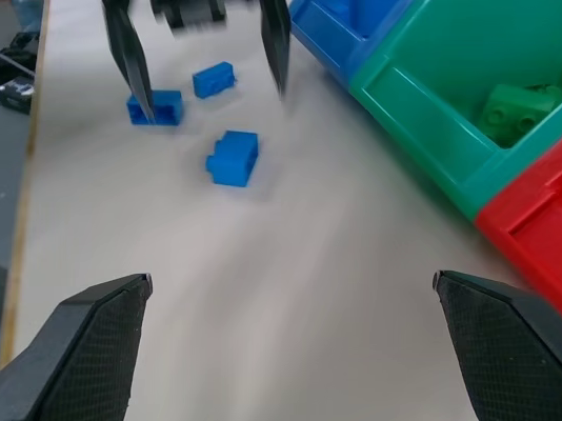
If the red block seen at (550, 221) shifted slightly right in the frame, would the horizontal distance between the red block seen at (550, 221) and the blue block seen at (231, 163) shrink?
no
False or true: from the camera, it is false that the blue block seen at (231, 163) is left of the red block seen at (550, 221)?
false
